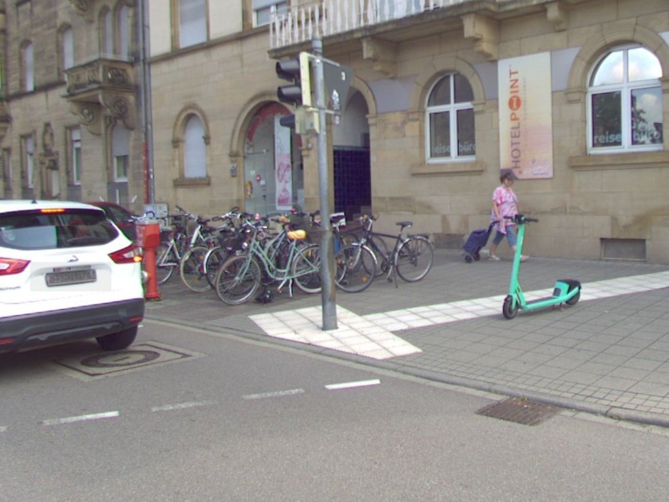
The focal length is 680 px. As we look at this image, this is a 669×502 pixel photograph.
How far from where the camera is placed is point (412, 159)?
14154mm

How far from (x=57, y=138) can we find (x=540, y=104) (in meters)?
20.4

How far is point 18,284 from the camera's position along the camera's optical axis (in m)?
5.55

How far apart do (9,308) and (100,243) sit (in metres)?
0.85

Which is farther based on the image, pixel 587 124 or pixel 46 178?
pixel 46 178

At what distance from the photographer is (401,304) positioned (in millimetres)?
8974

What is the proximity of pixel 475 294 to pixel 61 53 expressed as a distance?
72.6 ft

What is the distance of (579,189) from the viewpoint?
11548 millimetres

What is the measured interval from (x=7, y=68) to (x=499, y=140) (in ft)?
79.8

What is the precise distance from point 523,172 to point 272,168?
29.6 ft

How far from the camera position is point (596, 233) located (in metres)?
11.4

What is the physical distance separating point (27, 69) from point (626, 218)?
84.1 ft

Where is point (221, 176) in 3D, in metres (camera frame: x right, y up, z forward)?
(-3.07, 2.00, 19.09)

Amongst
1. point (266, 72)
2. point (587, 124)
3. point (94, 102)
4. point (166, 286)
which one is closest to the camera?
point (166, 286)

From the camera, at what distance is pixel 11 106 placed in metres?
29.4

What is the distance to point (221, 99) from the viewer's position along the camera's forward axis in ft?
61.7

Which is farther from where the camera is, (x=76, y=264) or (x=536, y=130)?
(x=536, y=130)

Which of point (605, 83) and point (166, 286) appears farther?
point (605, 83)

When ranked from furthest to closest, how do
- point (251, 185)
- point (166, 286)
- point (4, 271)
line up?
point (251, 185) > point (166, 286) > point (4, 271)

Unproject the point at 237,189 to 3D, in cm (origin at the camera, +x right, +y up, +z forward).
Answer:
(-257, 163, 1865)

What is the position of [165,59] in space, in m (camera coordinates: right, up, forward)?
(-5.00, 5.59, 20.60)

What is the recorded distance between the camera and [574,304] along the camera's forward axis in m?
7.98

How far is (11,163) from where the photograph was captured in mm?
30525
